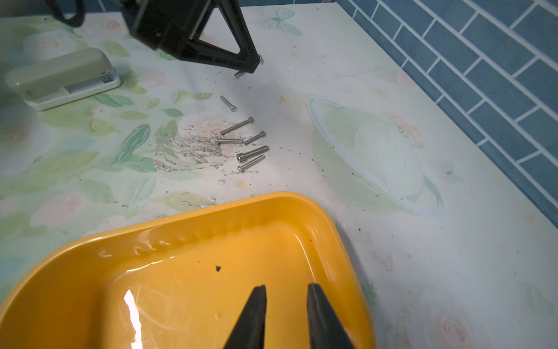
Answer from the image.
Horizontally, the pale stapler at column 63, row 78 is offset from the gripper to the left.
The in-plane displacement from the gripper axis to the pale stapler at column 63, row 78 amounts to 0.282 meters left and 0.086 meters up.
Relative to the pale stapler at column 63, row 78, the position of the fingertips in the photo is lower.
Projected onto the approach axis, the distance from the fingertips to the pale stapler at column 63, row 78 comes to 0.214 meters.
